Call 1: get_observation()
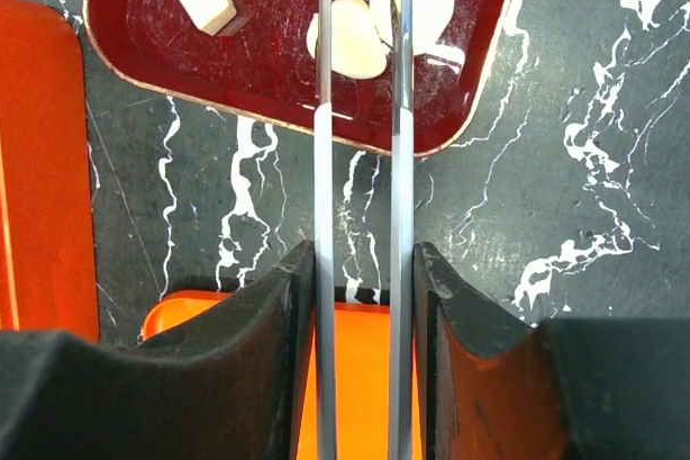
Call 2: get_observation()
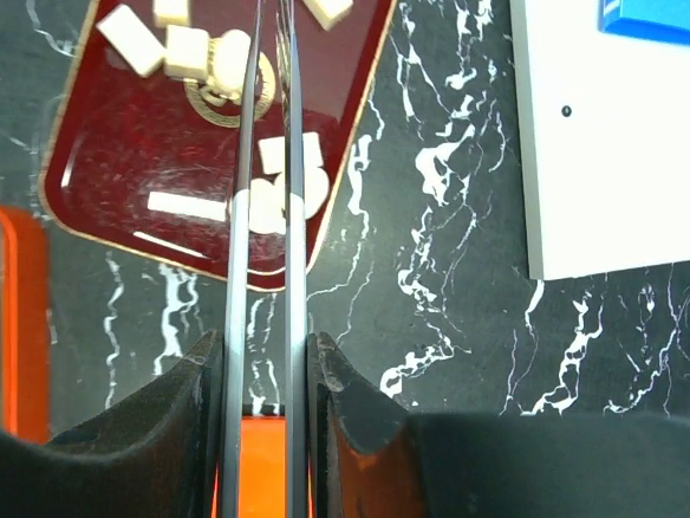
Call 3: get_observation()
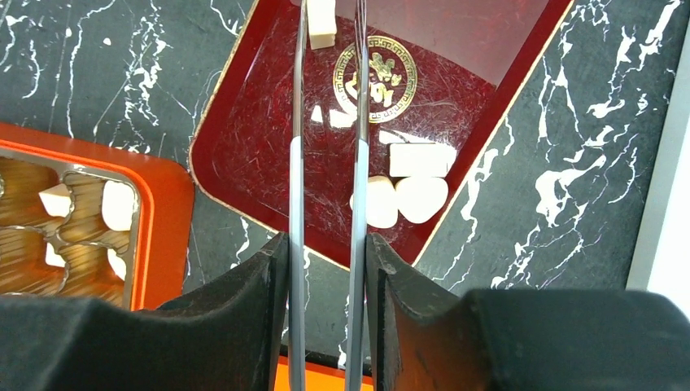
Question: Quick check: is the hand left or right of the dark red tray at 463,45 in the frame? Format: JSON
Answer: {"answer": "left"}

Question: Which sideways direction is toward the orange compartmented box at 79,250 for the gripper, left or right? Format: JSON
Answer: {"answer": "left"}

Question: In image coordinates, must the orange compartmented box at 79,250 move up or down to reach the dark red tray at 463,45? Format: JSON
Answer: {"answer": "up"}

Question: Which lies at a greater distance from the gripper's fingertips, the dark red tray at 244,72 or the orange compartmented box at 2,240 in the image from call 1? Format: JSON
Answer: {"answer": "orange compartmented box"}

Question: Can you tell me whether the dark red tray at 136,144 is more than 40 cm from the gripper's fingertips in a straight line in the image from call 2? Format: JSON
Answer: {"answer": false}

